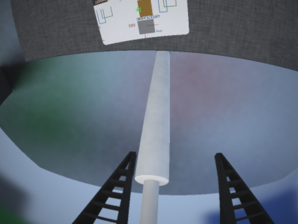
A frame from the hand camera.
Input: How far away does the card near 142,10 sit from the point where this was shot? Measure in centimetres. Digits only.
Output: 10.5
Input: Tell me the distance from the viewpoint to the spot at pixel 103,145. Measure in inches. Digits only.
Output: 75.2
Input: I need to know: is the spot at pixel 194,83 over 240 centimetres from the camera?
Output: No
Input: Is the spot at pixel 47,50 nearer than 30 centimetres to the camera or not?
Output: Yes
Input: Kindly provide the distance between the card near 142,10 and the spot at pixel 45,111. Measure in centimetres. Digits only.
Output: 199.5
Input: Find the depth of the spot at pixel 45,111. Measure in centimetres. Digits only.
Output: 156.3
